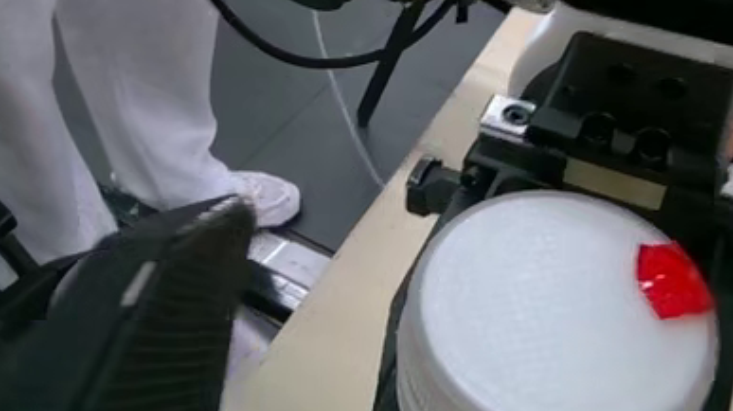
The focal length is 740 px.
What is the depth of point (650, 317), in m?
0.089
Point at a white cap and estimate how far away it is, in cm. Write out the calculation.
Pixel: (552, 396)
Endpoints: (398, 360), (715, 360)
Size in pixels = 715 - 398 = 317 px
Physical size ~ 3.8 cm
Depth = focal length * physical size / size in pixels = 740 * 3.8 / 317 = 8.9 cm
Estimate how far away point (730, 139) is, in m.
0.135
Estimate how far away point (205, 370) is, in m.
0.084
